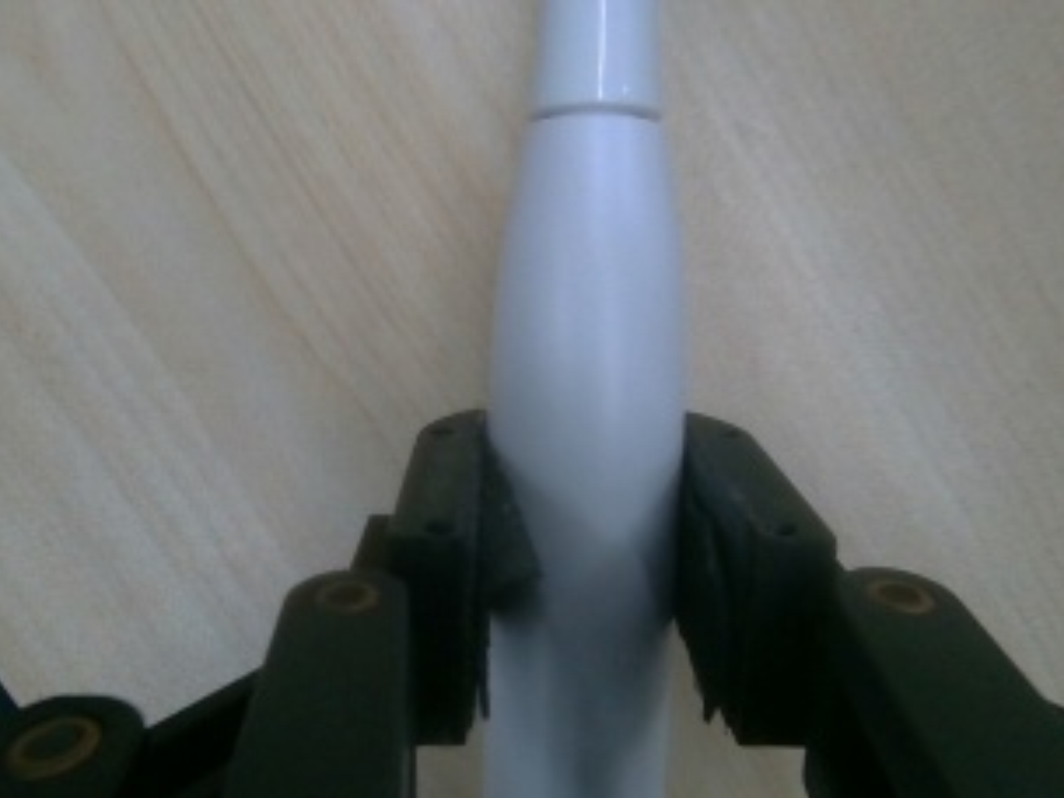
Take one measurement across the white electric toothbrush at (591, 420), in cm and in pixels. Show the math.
True span ≈ 2.1 cm
Endpoints: (491, 419), (680, 421)
Apparent span = sqrt((680 - 491)^2 + (421 - 419)^2) = 189 px
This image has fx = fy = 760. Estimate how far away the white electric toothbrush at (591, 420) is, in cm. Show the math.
Depth = focal length * true span / apparent span = 760 * 2.1 / 189 = 8.4 cm
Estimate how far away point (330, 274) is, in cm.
11.3
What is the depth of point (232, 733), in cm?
6.6
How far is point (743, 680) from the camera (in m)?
0.075
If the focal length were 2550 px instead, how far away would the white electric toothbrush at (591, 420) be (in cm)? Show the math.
Depth = focal length * true span / apparent span = 2550 * 2.1 / 189 = 28.3 cm
